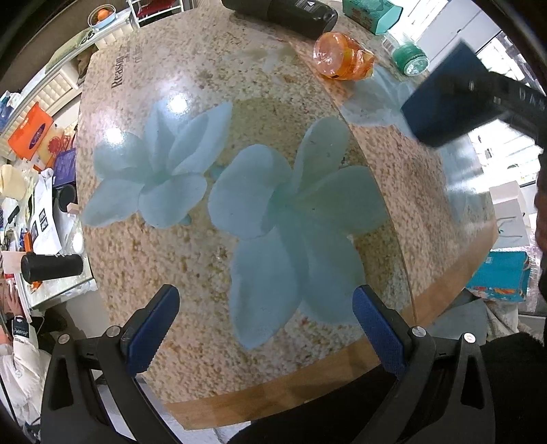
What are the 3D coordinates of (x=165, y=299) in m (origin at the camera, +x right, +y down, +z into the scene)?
(-0.052, 0.036, 0.092)

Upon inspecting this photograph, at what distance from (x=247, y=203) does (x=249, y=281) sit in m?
0.07

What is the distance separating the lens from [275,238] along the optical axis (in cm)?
18.8

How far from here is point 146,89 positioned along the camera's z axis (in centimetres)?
18.8

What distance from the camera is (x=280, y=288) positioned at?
0.18m

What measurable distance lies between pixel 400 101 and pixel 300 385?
15.50 inches

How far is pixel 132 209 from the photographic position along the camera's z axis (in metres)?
0.18

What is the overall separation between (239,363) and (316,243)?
0.14m

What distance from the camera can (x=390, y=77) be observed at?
230 millimetres

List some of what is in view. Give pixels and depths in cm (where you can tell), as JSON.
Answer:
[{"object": "orange plastic bottle", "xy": [341, 56], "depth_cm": 16.2}, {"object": "teal box", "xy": [372, 14]}, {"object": "table", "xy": [143, 259], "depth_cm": 17.3}, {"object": "green-capped bottle", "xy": [408, 56]}, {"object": "cup", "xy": [52, 267]}, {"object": "black cylinder", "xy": [283, 14]}]

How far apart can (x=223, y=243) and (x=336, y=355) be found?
0.16m

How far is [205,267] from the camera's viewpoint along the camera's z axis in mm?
179

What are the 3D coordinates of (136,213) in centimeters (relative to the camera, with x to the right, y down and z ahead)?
(-12.9, -1.3, 17.6)

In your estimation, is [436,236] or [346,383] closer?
[346,383]

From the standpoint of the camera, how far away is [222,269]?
0.593ft

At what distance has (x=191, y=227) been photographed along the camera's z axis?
7.12 inches

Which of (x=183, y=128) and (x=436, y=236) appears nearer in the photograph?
(x=183, y=128)
